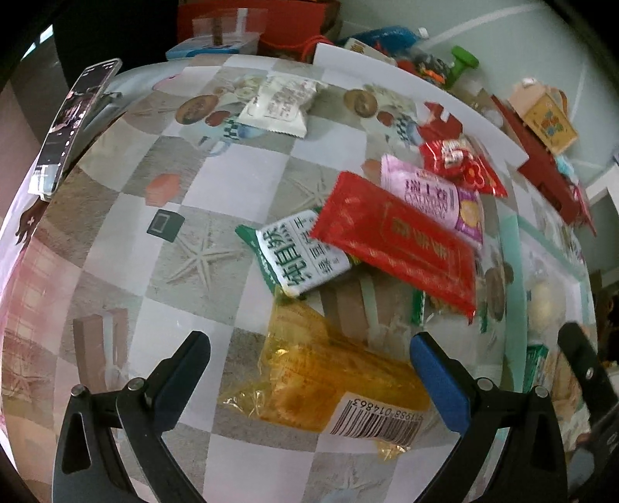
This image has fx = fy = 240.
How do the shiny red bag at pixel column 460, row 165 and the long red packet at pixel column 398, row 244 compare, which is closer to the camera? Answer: the long red packet
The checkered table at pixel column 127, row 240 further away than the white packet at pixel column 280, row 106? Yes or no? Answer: no
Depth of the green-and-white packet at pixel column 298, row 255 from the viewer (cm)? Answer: 12.1 centimetres
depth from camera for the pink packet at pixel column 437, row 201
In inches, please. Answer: 5.8 inches
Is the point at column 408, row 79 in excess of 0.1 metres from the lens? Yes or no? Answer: yes
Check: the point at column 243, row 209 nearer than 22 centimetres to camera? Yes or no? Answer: yes
